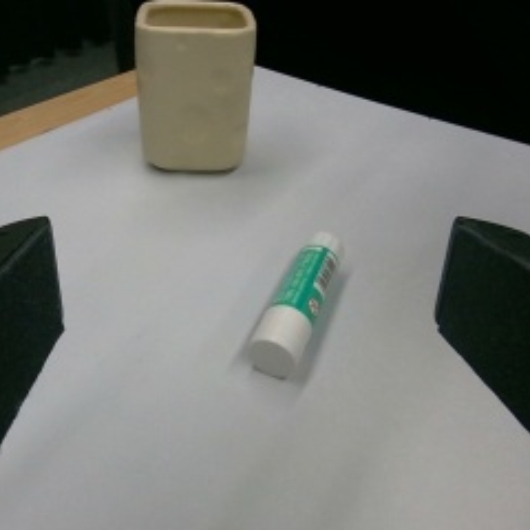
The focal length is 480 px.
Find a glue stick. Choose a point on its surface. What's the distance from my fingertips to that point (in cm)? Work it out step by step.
Where the fingertips would meet: pixel (259, 273), depth ≈ 11.2 cm
Glue stick: pixel (279, 338), depth ≈ 22.6 cm
Ahead = object depth − fingertip depth = 22.6 − 11.2 = 11.4 cm
Right of the fingertips ≈ 2.0 cm
Down from the fingertips ≈ 3.3 cm
Distance = √(ahead² + right² + down²) = √(11.4² + 2.0² + 3.3²) = 12.0 cm
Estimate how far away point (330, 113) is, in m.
0.48
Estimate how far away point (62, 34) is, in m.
2.33
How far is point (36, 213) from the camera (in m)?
0.34
